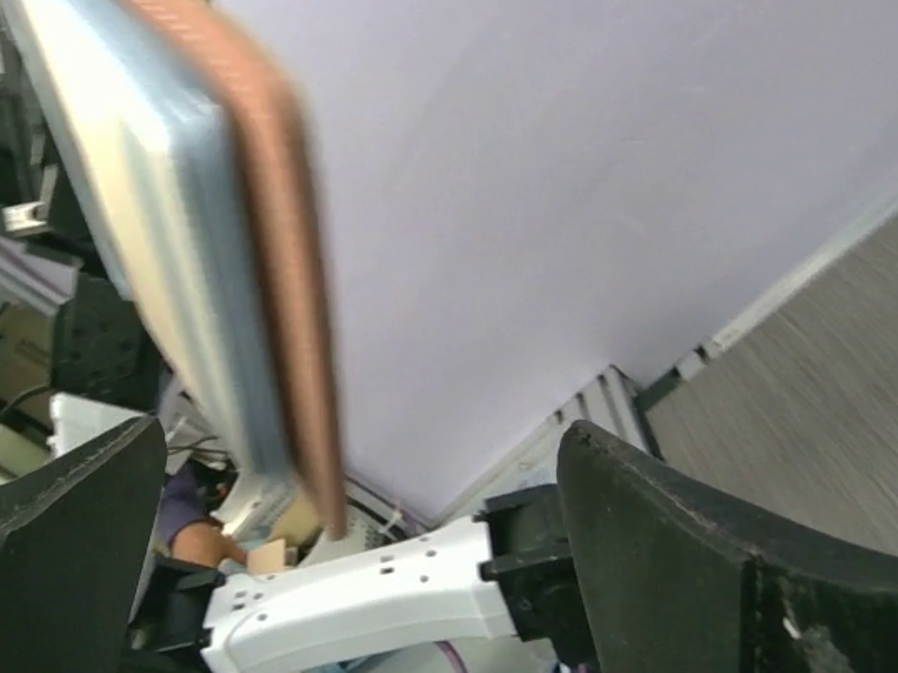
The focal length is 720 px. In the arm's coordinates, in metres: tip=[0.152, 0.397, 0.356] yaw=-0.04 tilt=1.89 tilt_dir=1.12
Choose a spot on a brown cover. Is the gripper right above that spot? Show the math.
Brown cover: pixel (277, 134)
Going straight down, the gripper lands: below the image
Error right in the image: about 0.044 m
Error up in the image: about -0.054 m, after correcting for the viewing angle (in raw pixels, the point is above the landing spot)
Image right, in the arm's axes = (cos(yaw), sin(yaw)) = (cos(-0.04), sin(-0.04)) = (0.999, -0.040)
Image up, in the arm's axes = (-sin(yaw), cos(yaw)) = (0.040, 0.999)
Move = error right * image right + error up * image up = 0.044 * (0.999, -0.040) + (-0.054) * (0.040, 0.999) = (0.042, -0.056) m
New position = tip + move = (0.152, 0.397) + (0.042, -0.056) = (0.194, 0.341) m
Distance to move = sqrt(0.042^2 + (-0.056)^2) = 0.070 m
Lined up (within 0.02 m)? 0.070 >= 0.02, so no
